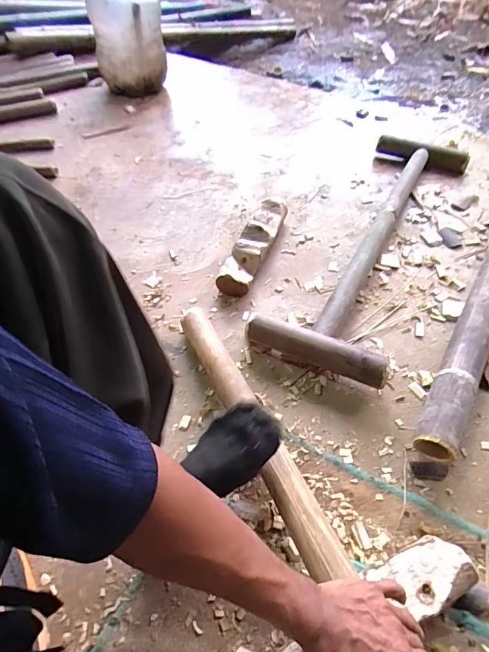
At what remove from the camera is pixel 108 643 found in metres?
0.472

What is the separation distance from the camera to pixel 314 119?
4.530 feet

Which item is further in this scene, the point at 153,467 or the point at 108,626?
the point at 108,626

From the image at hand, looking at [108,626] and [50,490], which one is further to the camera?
[108,626]

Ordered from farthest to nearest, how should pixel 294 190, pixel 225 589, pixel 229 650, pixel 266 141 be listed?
1. pixel 266 141
2. pixel 294 190
3. pixel 229 650
4. pixel 225 589

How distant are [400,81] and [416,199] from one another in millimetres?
1297

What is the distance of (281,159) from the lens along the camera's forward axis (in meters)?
1.203

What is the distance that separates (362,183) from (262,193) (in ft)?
0.893

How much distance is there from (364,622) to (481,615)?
0.713 feet

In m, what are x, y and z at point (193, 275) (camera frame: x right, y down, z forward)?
(-0.112, -0.109, 0.911)

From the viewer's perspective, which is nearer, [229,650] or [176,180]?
[229,650]

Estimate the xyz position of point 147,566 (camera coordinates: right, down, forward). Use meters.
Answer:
(-0.075, 0.187, 0.305)

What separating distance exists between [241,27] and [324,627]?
2.426m

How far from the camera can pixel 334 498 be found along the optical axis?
587mm

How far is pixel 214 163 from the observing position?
1.195 metres

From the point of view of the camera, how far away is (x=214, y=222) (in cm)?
103.2

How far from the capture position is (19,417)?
7.49 inches

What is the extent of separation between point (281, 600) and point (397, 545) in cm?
27.5

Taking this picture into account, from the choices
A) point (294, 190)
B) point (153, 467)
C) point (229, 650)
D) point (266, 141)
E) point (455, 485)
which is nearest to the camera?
point (153, 467)

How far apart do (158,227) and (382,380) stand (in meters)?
0.644

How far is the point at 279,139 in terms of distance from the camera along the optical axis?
4.210ft

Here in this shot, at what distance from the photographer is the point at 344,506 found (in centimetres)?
58.1

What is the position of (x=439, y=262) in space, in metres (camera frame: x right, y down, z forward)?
(0.435, -0.139, 0.923)
